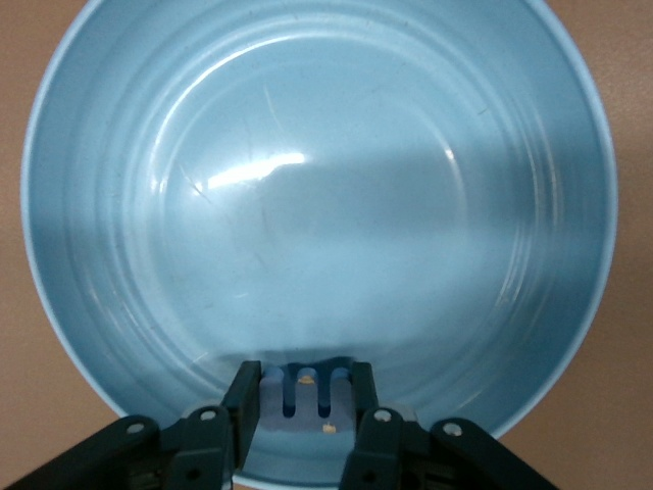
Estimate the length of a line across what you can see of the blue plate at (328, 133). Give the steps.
Physical span ≈ 19.7 cm
Edges: (22, 218), (615, 218)
Span in pixels = 615 − 22 = 593 px
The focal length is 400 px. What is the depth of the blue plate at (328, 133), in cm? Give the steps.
Depth = focal length × physical span / span in pixels = 400 × 19.7 / 593 = 13.3 cm
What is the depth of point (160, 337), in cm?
16.2
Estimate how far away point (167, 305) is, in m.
0.161
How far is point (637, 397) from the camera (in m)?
0.163
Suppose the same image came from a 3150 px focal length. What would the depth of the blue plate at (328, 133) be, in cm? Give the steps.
Depth = focal length × physical span / span in pixels = 3150 × 19.7 / 593 = 104.6 cm
